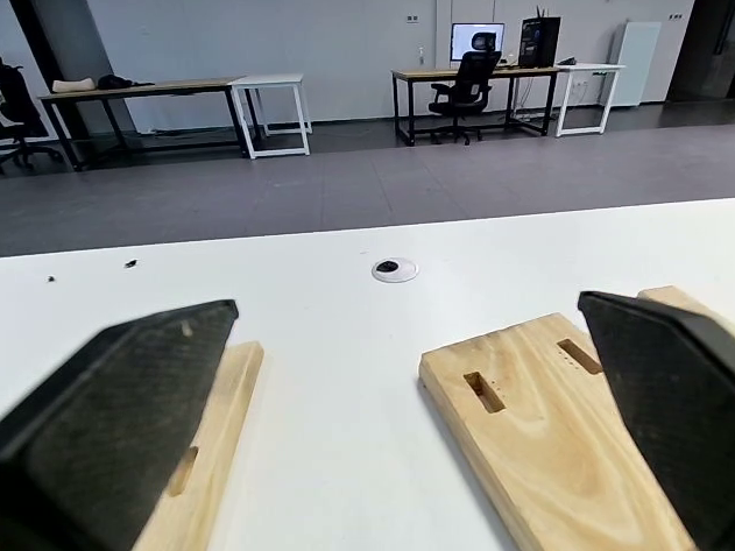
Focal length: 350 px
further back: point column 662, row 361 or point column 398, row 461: point column 398, row 461
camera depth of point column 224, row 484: 23 centimeters
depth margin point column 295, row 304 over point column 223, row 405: 14 centimeters
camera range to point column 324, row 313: 39 centimeters
